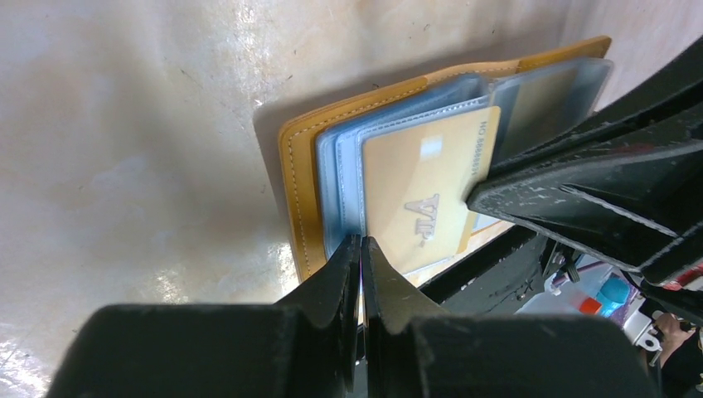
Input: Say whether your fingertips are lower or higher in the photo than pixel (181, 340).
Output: higher
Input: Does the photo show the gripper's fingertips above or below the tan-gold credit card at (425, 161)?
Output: below
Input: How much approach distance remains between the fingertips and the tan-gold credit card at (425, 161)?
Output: 18 mm
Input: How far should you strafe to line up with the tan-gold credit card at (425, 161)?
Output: 26 mm to the right
